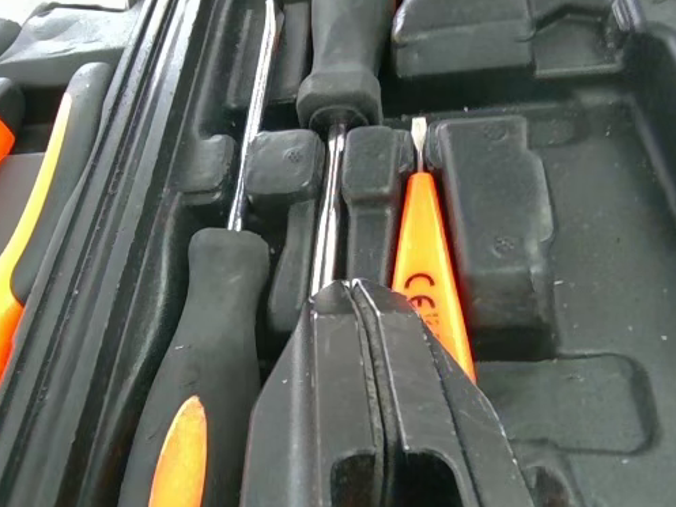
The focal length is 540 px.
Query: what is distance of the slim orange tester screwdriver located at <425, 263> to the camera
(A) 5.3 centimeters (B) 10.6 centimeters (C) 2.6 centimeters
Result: (B) 10.6 centimeters
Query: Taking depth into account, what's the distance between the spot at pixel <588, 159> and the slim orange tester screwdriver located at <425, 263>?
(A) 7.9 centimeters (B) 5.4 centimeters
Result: (B) 5.4 centimeters
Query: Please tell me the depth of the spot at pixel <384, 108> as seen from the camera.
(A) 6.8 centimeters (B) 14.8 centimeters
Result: (B) 14.8 centimeters
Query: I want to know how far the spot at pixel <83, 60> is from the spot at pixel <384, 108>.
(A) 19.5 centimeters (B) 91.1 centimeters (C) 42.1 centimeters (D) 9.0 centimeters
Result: (D) 9.0 centimeters
